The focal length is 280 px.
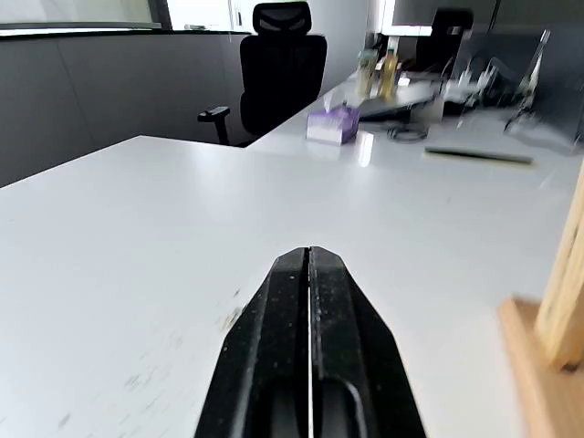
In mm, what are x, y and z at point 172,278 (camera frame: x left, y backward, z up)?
(133, -285, -43)

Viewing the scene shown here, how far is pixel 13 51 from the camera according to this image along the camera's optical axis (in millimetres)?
827

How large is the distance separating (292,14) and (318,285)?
177.4 centimetres

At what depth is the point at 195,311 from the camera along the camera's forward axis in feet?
0.83

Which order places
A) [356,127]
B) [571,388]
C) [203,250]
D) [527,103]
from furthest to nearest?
[527,103]
[356,127]
[203,250]
[571,388]

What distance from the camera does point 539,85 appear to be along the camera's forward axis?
2.850 ft

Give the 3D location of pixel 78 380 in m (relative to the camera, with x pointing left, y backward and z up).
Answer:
(0.160, -0.198, -0.103)

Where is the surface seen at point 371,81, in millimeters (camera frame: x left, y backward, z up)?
(-280, -1118, 626)

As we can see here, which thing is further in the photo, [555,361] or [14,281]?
[14,281]

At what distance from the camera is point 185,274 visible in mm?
291

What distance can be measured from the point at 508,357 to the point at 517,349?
0.043 feet

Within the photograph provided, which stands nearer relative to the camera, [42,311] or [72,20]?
[42,311]

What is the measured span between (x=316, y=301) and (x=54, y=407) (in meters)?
0.23

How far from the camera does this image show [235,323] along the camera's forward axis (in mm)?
65

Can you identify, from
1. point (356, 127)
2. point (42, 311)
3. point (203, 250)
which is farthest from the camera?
point (356, 127)

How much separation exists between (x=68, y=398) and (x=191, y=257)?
155mm

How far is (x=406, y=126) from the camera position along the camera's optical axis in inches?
30.85

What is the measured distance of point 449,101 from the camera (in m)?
0.90

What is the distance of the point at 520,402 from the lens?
0.20m

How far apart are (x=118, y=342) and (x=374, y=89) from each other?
1.23 meters

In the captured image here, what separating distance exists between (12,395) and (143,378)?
0.285 feet

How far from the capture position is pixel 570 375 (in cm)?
19.0
